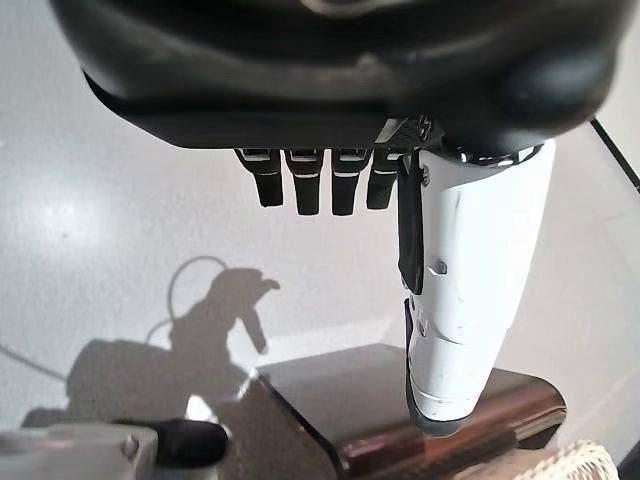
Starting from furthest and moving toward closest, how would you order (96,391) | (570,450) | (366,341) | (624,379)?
1. (624,379)
2. (366,341)
3. (96,391)
4. (570,450)

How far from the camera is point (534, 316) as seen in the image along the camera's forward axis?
0.878 meters

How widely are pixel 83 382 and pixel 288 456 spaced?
1.107 feet

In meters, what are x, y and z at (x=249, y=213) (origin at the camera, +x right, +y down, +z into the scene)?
(-0.161, -0.042, 0.665)

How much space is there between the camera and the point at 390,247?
0.763m

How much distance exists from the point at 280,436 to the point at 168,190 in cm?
48.5

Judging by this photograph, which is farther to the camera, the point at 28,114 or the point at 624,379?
the point at 624,379

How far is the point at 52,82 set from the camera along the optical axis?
2.005 ft

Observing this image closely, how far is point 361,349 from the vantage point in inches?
25.61

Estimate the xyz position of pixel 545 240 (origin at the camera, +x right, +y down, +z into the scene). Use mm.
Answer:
(668, 20, 1000)

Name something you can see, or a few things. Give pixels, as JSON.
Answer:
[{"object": "small dark brown stool", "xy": [399, 401]}]

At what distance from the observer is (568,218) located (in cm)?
108.3

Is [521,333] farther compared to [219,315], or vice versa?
[521,333]

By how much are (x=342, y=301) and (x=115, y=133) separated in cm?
54.8

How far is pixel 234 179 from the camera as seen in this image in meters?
0.680

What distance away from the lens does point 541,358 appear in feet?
2.743

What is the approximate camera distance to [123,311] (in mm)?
526

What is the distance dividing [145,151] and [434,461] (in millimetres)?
669
